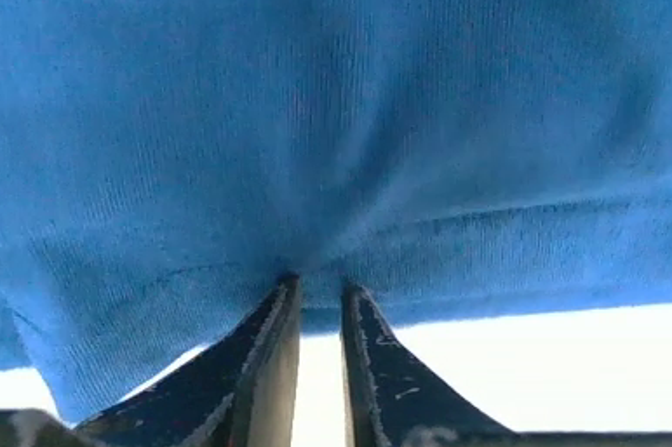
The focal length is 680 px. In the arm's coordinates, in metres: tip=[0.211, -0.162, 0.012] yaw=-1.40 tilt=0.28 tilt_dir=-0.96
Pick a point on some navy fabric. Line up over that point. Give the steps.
Navy fabric: pixel (141, 56)
Going straight down, the gripper lands at: (316, 288)
Offset right in the image ≈ -0.026 m
Offset up in the image ≈ 0.062 m
Image right, in the arm's axes = (cos(yaw), sin(yaw)) = (cos(-1.40), sin(-1.40)) = (0.170, -0.985)
Image up, in the arm's axes = (-sin(yaw), cos(yaw)) = (0.985, 0.170)
Move = offset right · image right + offset up · image up = -0.026 · (0.170, -0.985) + 0.062 · (0.985, 0.170) = (0.057, 0.036) m
Goal = tip + move = (0.211, -0.162) + (0.057, 0.036) = (0.268, -0.126) m
Distance to move = √(0.057² + 0.036²) = 0.067 m
Lined up before the move (within 0.02 m)? 0.067 ≥ 0.02, so no
